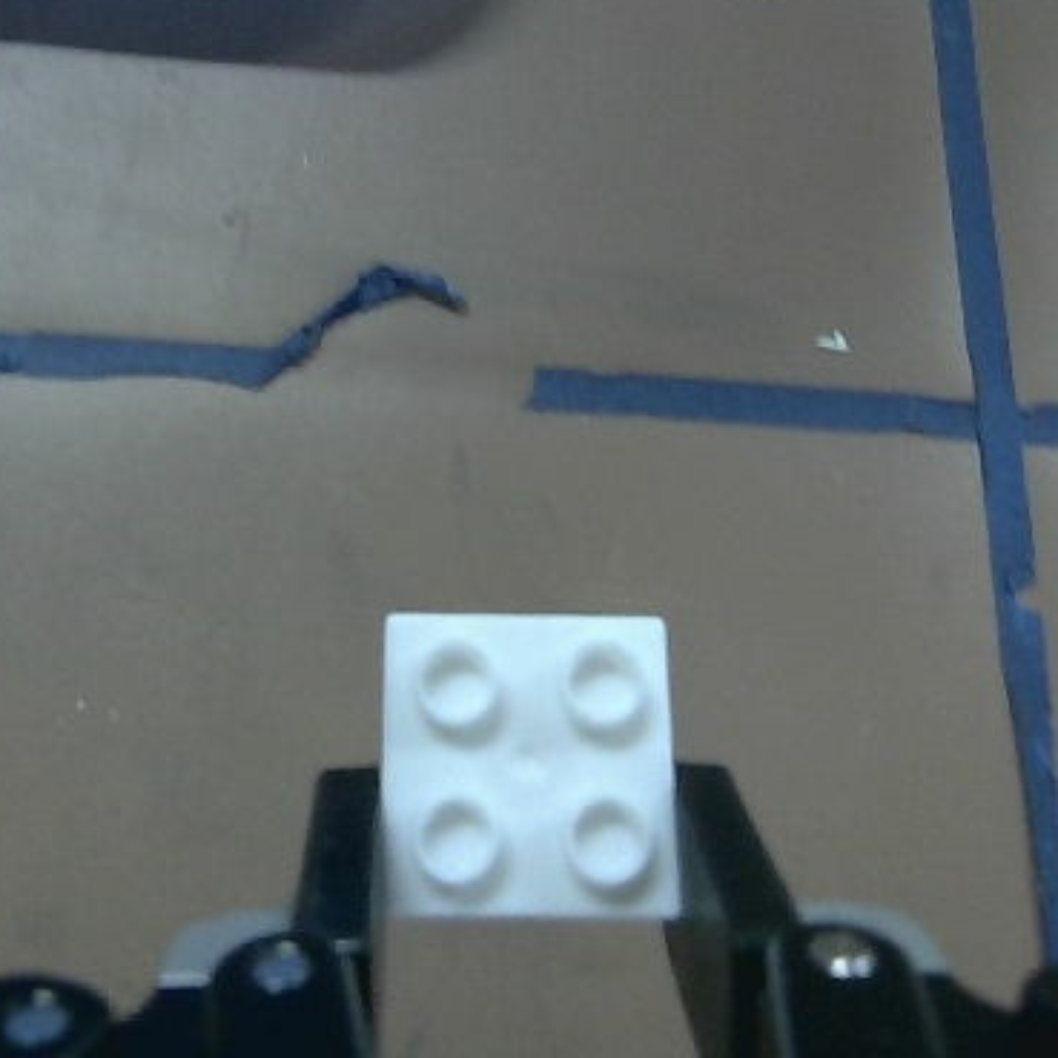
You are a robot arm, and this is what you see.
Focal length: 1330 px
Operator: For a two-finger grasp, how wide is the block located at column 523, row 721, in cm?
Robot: Roughly 3.2 cm
